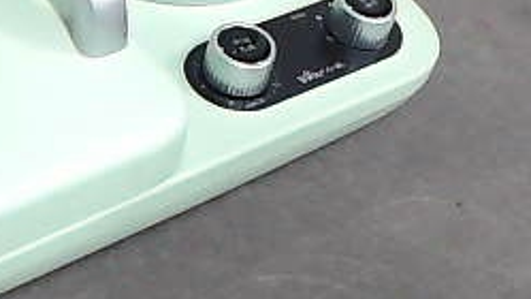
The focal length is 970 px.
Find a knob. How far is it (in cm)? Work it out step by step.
Location: (239, 54)
Edge pixels: (238, 24), (238, 97)
Size in pixels = 97 - 24 = 73 px
Physical size ≈ 3.7 cm
Depth = focal length * physical size / size in pixels = 970 * 3.7 / 73 = 49.2 cm
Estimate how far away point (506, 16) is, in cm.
65.3
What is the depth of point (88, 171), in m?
0.38
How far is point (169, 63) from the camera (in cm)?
47.5
